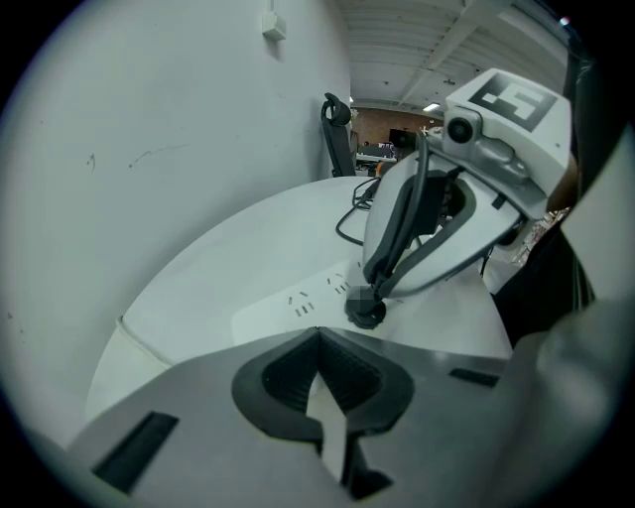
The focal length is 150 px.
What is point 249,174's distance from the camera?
387 millimetres

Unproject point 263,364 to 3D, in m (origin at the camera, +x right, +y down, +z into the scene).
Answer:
(-0.023, 0.047, 0.053)

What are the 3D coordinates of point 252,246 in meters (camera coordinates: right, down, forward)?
(-0.109, -0.013, 0.238)

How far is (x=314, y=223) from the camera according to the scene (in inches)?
11.27

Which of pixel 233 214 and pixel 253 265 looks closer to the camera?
pixel 253 265

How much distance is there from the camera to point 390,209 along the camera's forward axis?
0.09 meters

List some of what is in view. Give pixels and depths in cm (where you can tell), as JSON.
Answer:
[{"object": "plain wall", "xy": [148, 148]}, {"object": "plug", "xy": [365, 311], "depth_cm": 11.1}]

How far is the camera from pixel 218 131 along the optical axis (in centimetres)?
25.0

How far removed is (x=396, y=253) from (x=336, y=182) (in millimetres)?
509

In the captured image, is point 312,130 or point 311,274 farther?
point 312,130

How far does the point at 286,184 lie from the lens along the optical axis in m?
0.59

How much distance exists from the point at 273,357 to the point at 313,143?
0.98 metres

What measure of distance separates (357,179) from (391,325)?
0.55m

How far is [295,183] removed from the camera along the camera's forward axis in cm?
66.5

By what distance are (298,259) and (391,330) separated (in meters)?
0.15

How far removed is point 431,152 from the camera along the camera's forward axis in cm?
8.8

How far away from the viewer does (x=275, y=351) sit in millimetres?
67

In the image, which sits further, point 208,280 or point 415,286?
point 208,280
